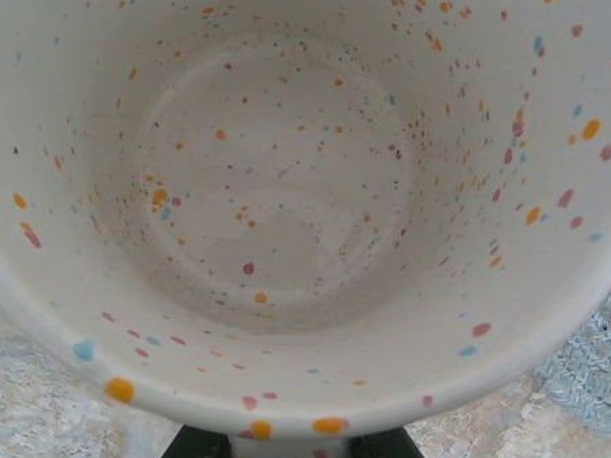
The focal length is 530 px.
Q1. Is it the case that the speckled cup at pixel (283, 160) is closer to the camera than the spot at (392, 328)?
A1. nope

